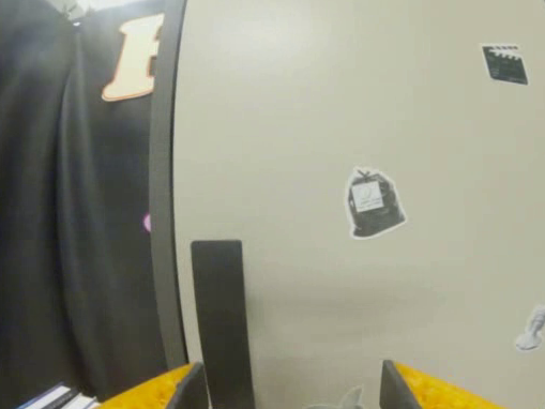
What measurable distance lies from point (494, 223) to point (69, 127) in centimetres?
88.9

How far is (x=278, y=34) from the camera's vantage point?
21.3 centimetres

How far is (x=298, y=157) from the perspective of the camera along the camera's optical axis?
21.2cm

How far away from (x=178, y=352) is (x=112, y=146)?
0.65 metres

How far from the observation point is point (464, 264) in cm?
20.4

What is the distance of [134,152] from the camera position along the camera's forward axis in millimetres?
733

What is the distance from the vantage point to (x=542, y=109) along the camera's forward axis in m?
0.20

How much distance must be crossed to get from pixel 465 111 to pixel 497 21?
0.11 m

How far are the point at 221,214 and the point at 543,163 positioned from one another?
233 mm

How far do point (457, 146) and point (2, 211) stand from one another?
82.0cm

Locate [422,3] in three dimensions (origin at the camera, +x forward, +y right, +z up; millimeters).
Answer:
(206, 107, 177)

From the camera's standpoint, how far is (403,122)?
0.21m

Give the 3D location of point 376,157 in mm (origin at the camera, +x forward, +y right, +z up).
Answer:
(209, 63, 34)

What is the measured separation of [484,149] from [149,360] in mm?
811

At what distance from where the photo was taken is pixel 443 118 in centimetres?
20.5

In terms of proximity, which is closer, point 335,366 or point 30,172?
point 335,366

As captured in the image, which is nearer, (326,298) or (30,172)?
(326,298)

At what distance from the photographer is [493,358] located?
7.95 inches

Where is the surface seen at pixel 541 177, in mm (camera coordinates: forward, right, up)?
(199, 192, 27)

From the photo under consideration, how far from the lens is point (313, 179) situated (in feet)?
0.69
